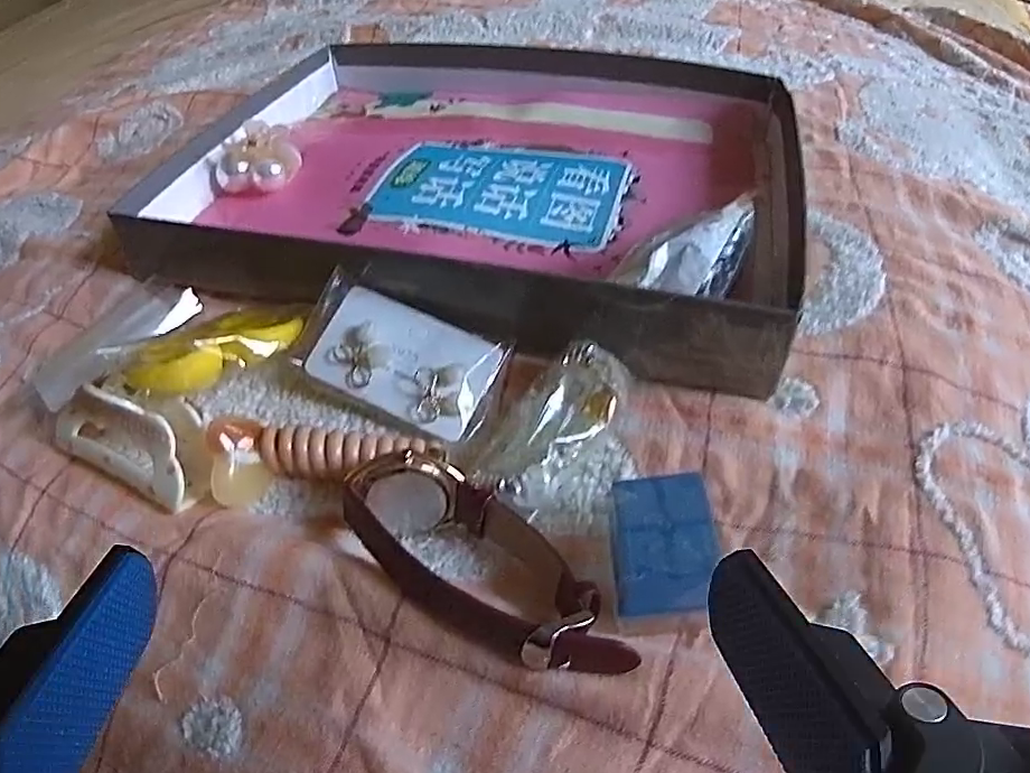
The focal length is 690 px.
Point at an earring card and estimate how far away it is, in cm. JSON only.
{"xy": [405, 360], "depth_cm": 24.8}
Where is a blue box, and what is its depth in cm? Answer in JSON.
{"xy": [663, 545], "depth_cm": 17.6}
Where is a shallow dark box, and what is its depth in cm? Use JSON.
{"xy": [439, 298], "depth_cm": 25.2}
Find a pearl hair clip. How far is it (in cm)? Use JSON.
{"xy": [254, 166], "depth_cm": 35.2}
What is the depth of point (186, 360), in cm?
23.1
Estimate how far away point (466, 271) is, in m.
0.237
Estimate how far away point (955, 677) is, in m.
0.137
